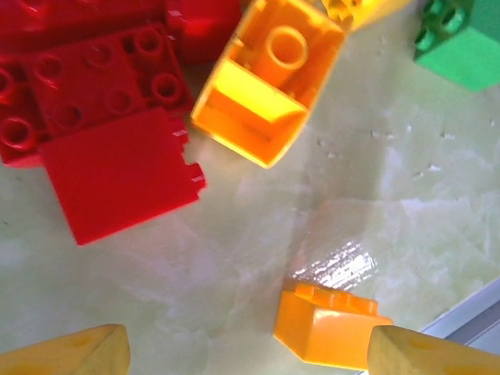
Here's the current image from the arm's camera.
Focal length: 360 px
Q1. In pixel coordinates, is x of the small orange brick @ (329, 323) minus x of the loose green block @ (470, 42) positive or negative?
A1. negative

Q2. If every pixel's x were replaced by width minus x, which side would the small orange brick @ (329, 323) land on, left or right?
A2. left

Q3. Were the photo printed and hung upside down on a wall, which of the small orange brick @ (329, 323) or the loose green block @ (470, 42) would be seen nearer the floor?
A3. the loose green block

